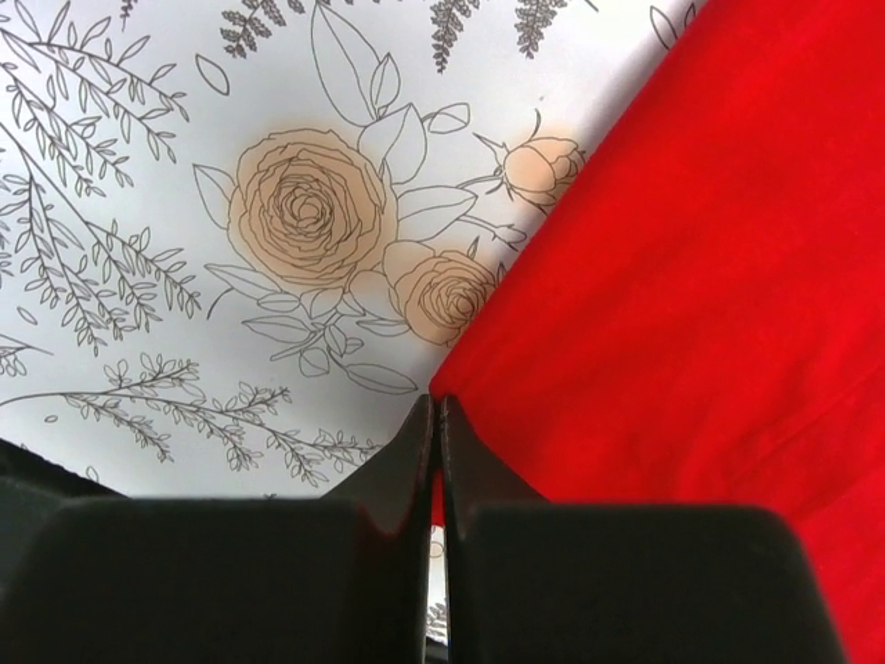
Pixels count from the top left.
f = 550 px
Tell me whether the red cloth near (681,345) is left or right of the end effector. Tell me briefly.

The answer is right.

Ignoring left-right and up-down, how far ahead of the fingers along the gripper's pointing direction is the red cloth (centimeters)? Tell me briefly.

Around 0.9 cm to go.

